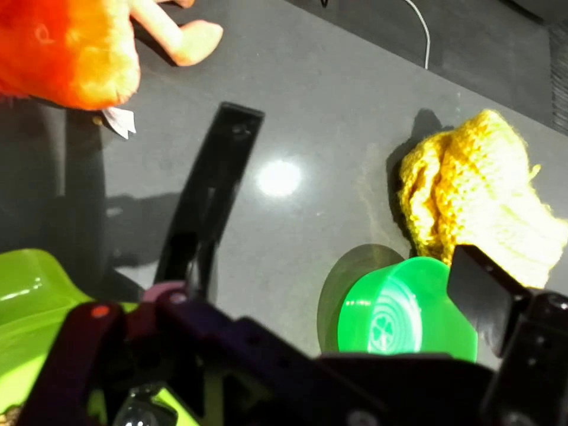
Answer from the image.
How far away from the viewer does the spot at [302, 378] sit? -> The spot at [302, 378] lies at roughly 80 millimetres from the camera.
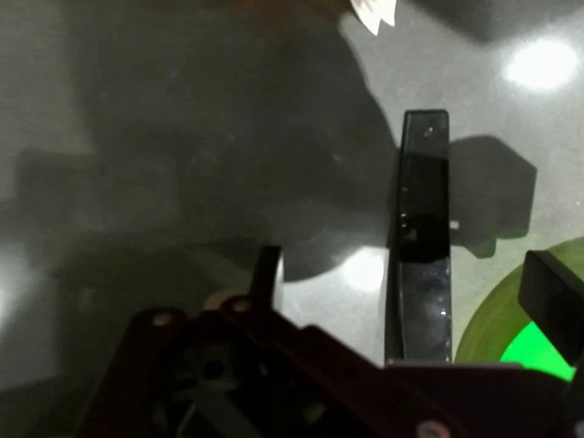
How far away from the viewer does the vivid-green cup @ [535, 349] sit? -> The vivid-green cup @ [535, 349] lies at roughly 176 millimetres from the camera.
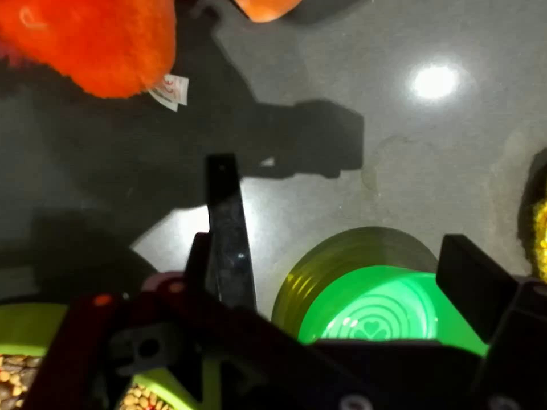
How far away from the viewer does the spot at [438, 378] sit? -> The spot at [438, 378] lies at roughly 87 millimetres from the camera.
